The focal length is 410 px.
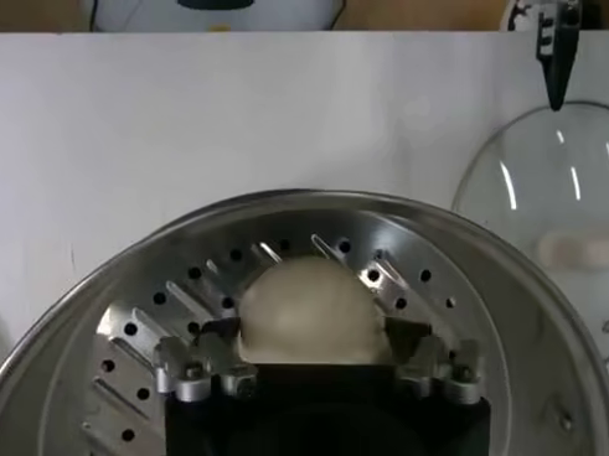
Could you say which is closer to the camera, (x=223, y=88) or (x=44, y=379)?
(x=44, y=379)

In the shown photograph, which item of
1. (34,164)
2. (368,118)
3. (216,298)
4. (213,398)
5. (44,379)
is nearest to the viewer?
(213,398)

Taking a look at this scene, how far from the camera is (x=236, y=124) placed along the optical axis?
0.363 meters

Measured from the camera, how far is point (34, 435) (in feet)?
0.609

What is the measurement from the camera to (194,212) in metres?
0.158

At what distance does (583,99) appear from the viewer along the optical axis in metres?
0.426

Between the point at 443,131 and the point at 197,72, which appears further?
the point at 443,131

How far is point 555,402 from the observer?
22.6 centimetres

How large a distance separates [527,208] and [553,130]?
85 mm

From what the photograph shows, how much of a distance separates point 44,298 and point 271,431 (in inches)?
11.71

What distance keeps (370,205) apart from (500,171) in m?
0.304

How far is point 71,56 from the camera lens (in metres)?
0.331

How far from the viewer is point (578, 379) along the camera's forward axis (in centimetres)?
20.2

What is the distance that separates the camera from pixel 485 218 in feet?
1.352

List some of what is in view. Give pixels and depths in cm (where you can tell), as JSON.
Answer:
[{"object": "smooth cream-white baozi", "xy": [310, 312]}, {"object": "shiny perforated steel steamer", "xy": [140, 325], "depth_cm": 21.5}]

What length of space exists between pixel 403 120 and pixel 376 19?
69.2 cm

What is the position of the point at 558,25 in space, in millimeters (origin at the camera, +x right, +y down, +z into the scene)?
(153, -122, 247)

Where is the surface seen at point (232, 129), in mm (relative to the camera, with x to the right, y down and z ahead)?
(-65, -88, 362)
